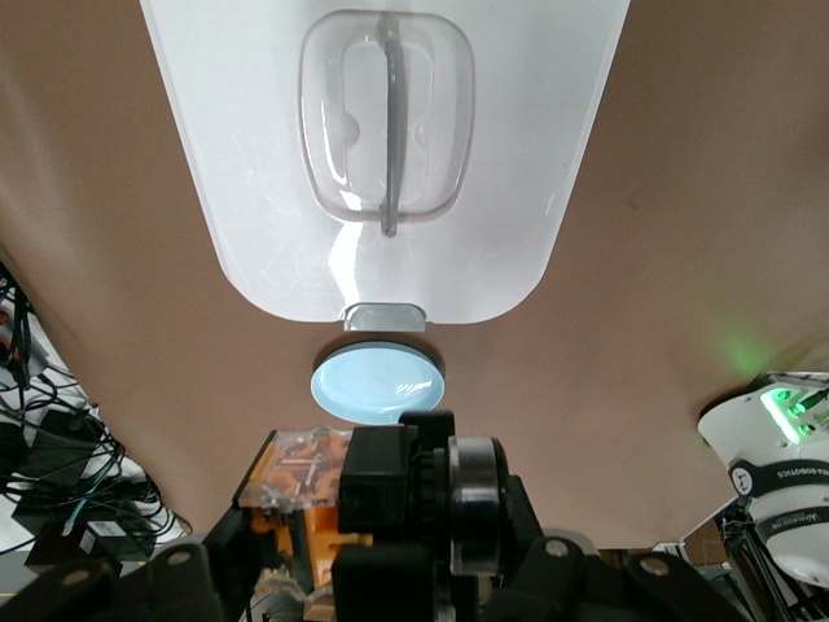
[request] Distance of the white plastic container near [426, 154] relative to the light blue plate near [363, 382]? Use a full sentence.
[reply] Going straight from the light blue plate near [363, 382] to the white plastic container near [426, 154] covers 18.1 in.
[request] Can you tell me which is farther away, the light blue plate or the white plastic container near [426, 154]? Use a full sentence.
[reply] Comparing the light blue plate with the white plastic container near [426, 154], the object at greater depth is the light blue plate.
